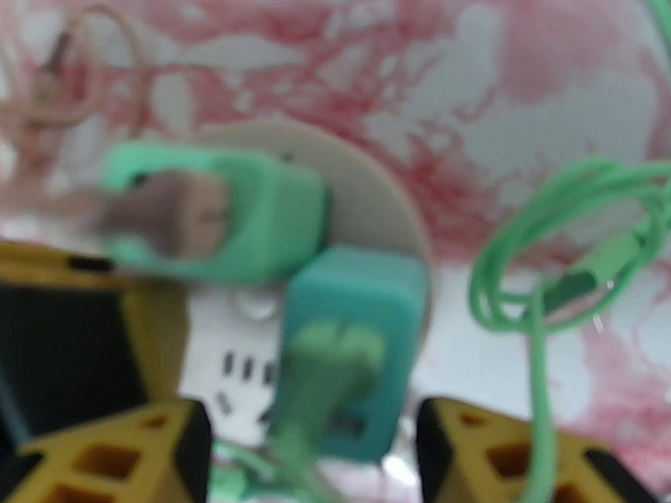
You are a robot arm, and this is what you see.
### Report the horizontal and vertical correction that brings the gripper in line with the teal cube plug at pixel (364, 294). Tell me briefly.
The move is 0.7 cm right and 2.5 cm up.

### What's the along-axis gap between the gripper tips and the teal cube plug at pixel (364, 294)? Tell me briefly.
Roughly 1.4 cm.

